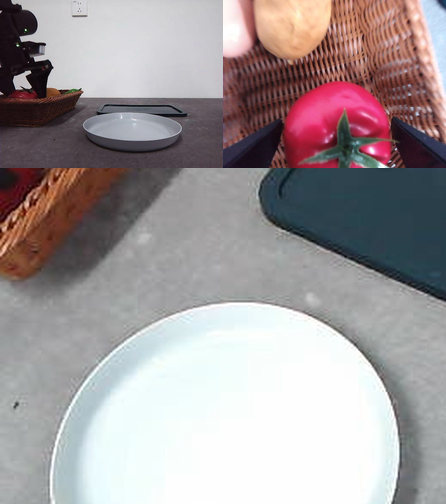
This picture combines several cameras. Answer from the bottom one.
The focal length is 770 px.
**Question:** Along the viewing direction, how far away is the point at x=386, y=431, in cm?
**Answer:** 39.1 cm.

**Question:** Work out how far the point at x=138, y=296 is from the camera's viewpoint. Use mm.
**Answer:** 487 mm.

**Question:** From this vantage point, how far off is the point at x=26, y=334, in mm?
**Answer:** 492 mm.

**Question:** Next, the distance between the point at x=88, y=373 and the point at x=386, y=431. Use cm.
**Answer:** 18.1 cm.

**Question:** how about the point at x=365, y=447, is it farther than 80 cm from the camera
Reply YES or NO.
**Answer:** NO.

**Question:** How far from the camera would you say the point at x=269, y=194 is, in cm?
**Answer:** 49.4 cm.

